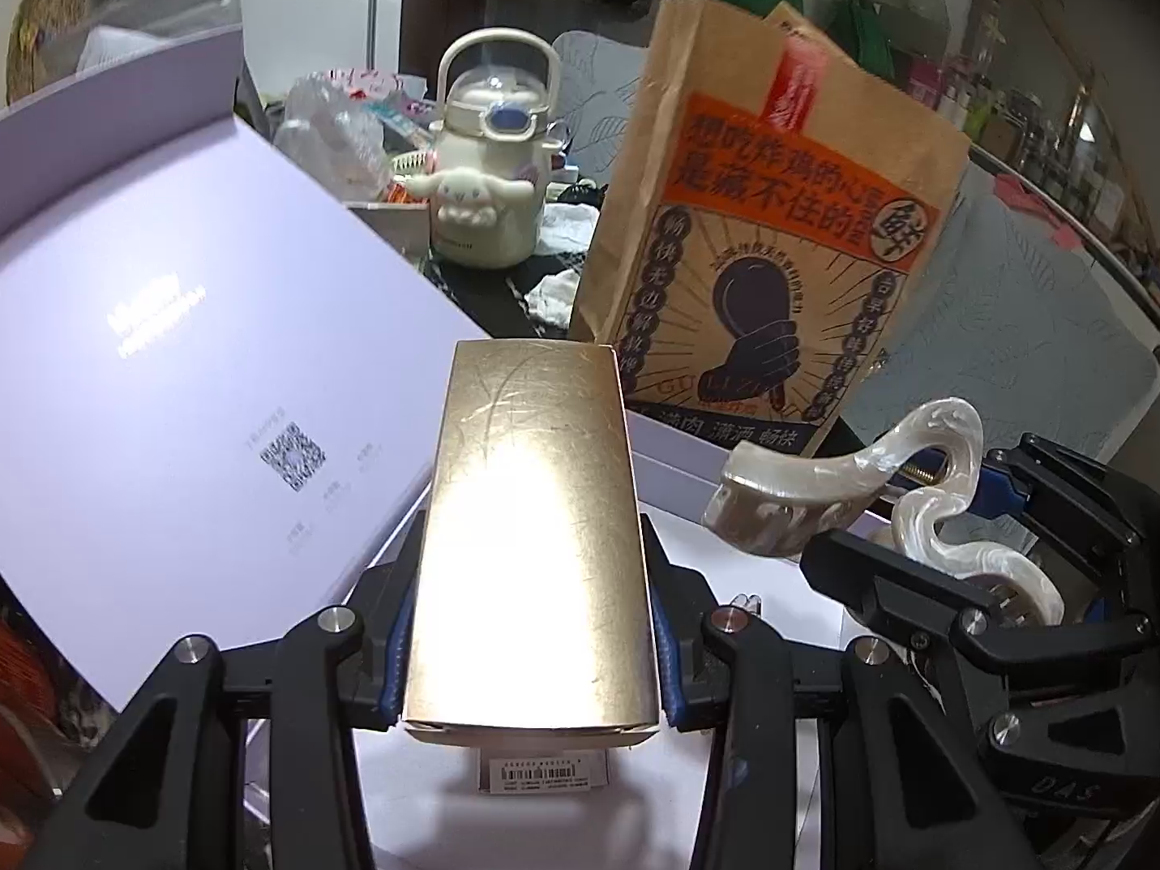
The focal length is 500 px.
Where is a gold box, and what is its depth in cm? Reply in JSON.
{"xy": [531, 620], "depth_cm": 8.2}
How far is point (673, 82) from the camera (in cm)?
14.6
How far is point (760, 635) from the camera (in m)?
0.070
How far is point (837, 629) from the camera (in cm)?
20.8
